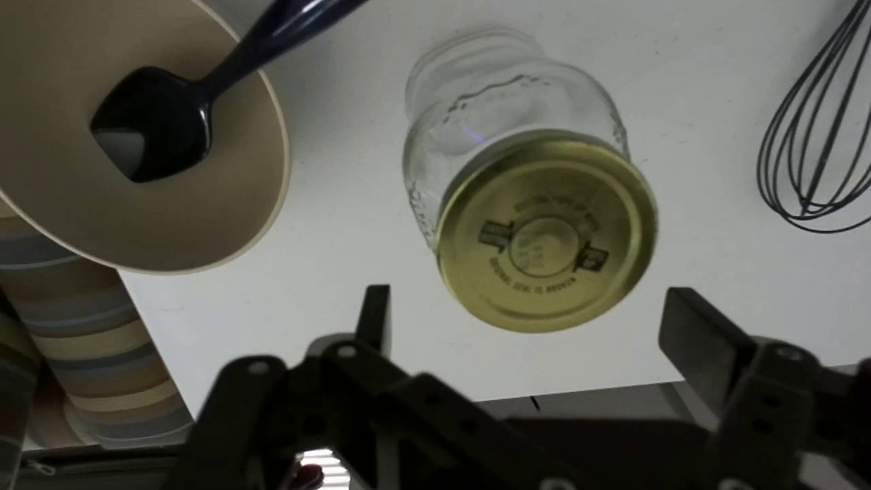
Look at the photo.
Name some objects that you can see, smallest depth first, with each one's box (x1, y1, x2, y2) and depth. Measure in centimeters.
1. beige bowl: [0, 0, 290, 274], 25.0 cm
2. black spatula: [91, 0, 367, 182], 25.6 cm
3. black whisk: [757, 0, 871, 233], 32.3 cm
4. striped cushion: [0, 216, 193, 448], 41.7 cm

